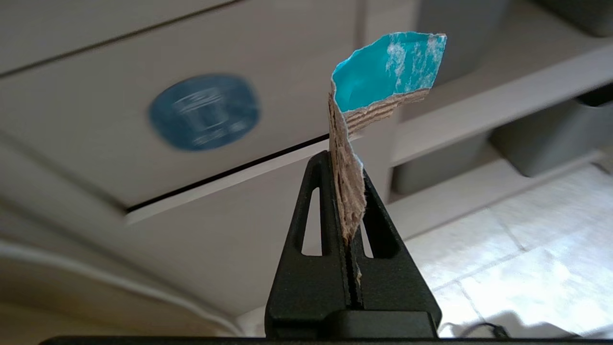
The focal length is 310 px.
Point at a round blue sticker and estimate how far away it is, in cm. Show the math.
Position in the image: (205, 110)
Opposite edges: (155, 130), (254, 95)
Apparent span = sqrt((254 - 155)**2 + (130 - 95)**2) = 105 px
True span ~ 10.0 cm
Depth = focal length * true span / apparent span = 310 * 10.0 / 105 = 29.5 cm
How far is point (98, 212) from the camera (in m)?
0.35
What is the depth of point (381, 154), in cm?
45.6
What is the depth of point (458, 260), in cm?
82.3
